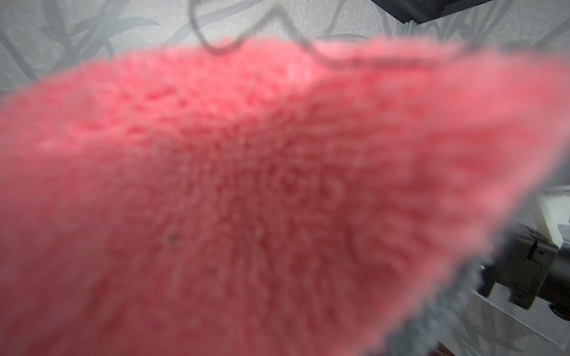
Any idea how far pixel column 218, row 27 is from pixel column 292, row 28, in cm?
19.3 centimetres
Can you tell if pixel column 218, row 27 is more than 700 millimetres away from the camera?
No
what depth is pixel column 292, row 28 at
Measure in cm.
53.7 centimetres
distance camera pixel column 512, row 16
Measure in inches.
20.5 inches
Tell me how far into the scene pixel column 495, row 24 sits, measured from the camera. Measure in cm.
54.8 centimetres
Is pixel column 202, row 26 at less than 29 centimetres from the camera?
No
